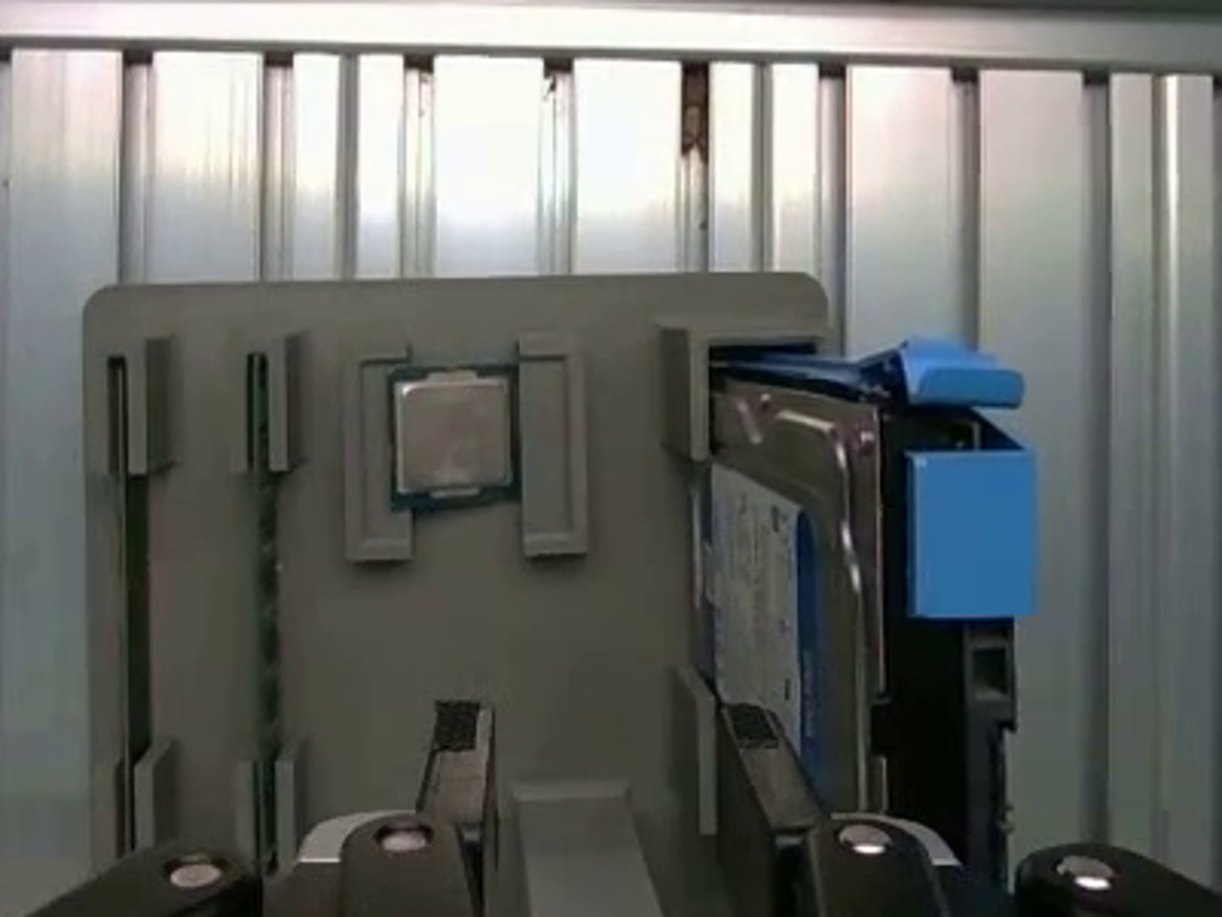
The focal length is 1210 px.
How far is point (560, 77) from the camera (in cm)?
35.5
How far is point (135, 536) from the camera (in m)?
0.323
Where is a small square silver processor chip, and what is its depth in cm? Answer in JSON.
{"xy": [453, 411], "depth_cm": 32.8}
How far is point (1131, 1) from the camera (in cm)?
35.8
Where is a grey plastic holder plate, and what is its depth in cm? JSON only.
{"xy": [410, 609], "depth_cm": 33.4}
